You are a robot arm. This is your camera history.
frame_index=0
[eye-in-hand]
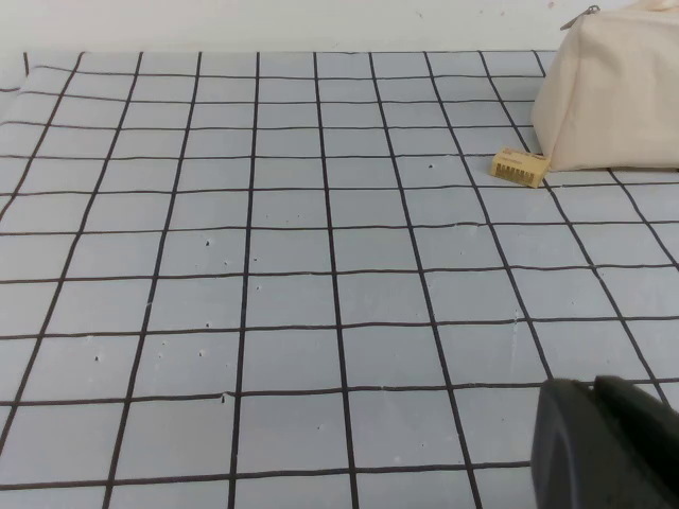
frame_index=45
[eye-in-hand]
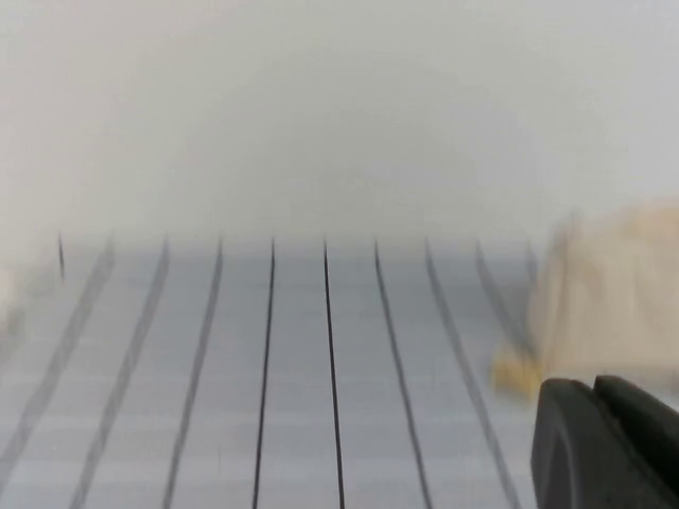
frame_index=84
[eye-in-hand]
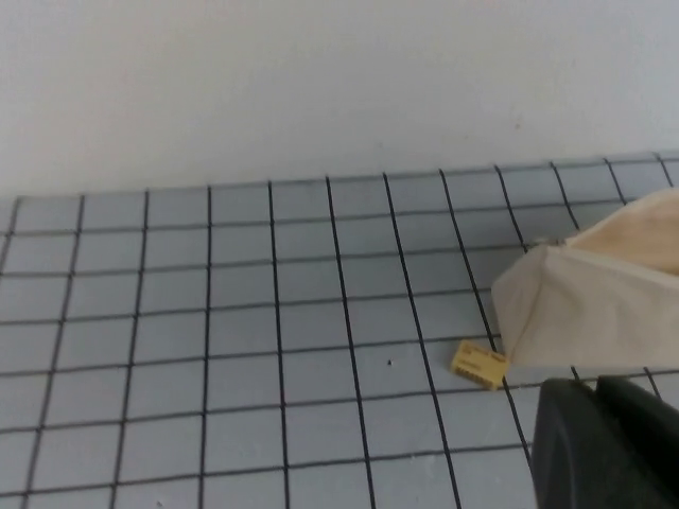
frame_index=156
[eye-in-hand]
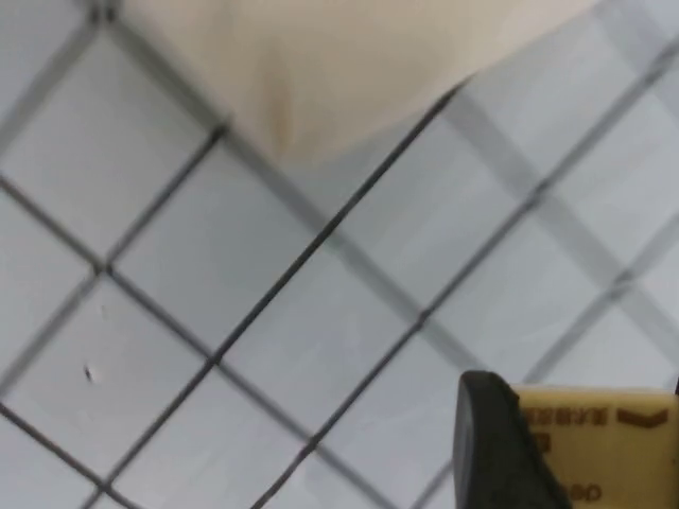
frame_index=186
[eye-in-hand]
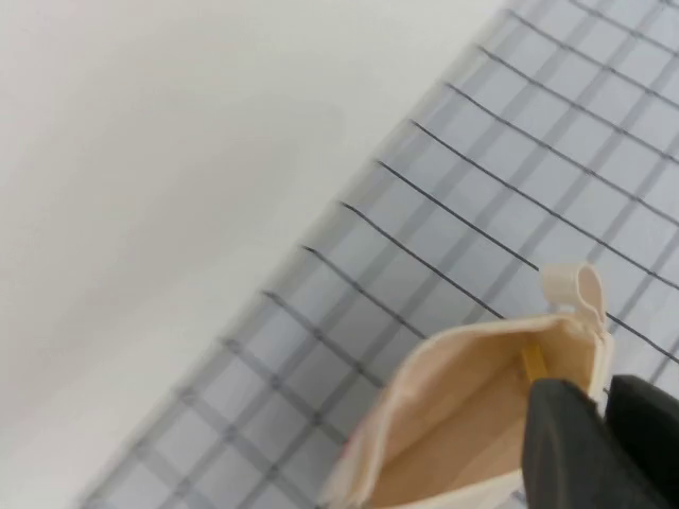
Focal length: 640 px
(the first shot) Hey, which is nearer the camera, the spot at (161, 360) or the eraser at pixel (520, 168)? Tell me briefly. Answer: The spot at (161, 360) is nearer the lens.
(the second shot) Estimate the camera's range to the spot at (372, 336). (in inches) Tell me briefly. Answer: 19.9 in or so.
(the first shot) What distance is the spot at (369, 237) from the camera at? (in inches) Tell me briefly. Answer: It's about 15.4 in away.
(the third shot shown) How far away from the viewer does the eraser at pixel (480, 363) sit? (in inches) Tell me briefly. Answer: Close to 17.3 in.
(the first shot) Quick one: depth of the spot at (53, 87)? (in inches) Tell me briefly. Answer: Roughly 20.7 in.
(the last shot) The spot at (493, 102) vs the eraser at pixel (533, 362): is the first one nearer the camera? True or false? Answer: false
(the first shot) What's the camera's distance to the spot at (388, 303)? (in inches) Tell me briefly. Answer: The camera is 13.8 in from the spot at (388, 303).
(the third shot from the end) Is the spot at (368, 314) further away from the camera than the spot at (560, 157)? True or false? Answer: false
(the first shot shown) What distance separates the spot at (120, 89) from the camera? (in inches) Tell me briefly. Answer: I'd say 20.8 in.
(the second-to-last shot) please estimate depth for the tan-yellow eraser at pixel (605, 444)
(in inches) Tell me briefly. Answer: Close to 4.0 in.
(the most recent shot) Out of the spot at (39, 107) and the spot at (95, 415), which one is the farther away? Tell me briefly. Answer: The farther one is the spot at (95, 415).
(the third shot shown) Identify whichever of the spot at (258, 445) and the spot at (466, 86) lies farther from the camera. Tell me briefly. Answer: The spot at (466, 86), by depth.
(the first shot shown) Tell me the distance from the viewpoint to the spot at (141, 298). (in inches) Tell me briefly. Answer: Roughly 13.7 in from the viewpoint.
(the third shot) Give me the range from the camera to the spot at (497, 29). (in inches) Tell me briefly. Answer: 18.1 in, roughly.
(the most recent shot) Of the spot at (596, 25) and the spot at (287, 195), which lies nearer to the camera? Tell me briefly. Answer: I'd say the spot at (287, 195).
